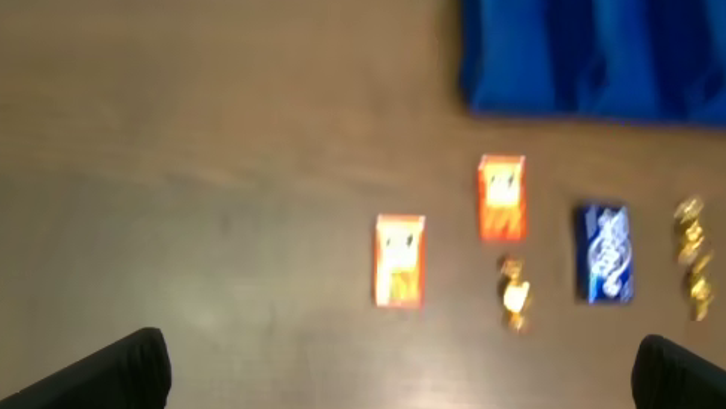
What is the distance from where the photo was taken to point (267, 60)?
1.326ft

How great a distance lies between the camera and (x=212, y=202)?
1.230ft

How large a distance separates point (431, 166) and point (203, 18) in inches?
8.99

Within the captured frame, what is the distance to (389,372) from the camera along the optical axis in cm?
35.8

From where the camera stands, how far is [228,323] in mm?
357

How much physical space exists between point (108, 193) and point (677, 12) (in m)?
0.485

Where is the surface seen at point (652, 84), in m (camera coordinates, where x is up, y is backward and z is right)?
(0.110, -0.422, 0.265)

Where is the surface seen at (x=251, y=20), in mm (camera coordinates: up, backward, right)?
(157, -411, -95)

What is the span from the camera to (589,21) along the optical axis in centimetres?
35.5

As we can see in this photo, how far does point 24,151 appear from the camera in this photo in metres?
0.372

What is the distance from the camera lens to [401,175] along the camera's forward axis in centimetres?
39.1

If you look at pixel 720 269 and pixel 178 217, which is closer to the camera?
pixel 178 217

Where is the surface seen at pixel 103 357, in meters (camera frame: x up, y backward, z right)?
(-0.026, -0.087, -0.045)

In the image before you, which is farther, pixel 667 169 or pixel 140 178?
pixel 667 169

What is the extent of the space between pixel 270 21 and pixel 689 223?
0.400m

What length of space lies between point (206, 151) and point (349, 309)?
165mm

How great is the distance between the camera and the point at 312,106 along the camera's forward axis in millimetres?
398

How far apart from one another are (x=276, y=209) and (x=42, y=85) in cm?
20.6

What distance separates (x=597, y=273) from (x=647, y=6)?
26.3 cm

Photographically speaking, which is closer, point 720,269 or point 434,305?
point 434,305

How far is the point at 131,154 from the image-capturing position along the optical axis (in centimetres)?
37.8
